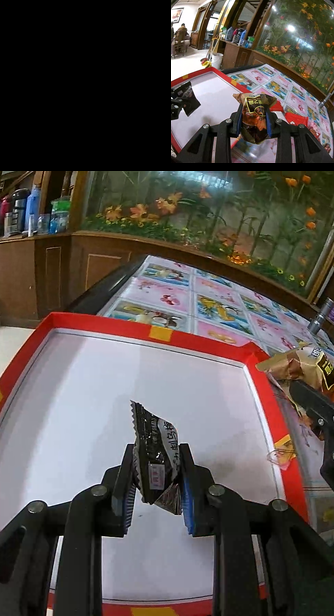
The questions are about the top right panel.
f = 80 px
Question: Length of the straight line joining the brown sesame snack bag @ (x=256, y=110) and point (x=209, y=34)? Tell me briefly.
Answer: It's about 4266 millimetres.

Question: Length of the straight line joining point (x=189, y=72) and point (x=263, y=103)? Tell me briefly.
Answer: It's about 1952 millimetres.

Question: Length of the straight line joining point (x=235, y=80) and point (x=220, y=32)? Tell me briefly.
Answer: It's about 1894 millimetres.

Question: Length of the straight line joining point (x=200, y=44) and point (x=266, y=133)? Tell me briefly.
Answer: It's about 3963 millimetres.

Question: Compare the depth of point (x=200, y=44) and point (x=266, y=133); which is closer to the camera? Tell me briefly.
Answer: Point (x=266, y=133) is nearer.

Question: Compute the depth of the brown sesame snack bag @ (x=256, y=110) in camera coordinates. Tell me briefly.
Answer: It's 95 millimetres away.

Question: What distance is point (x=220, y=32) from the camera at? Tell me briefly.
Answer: About 1564 millimetres from the camera.

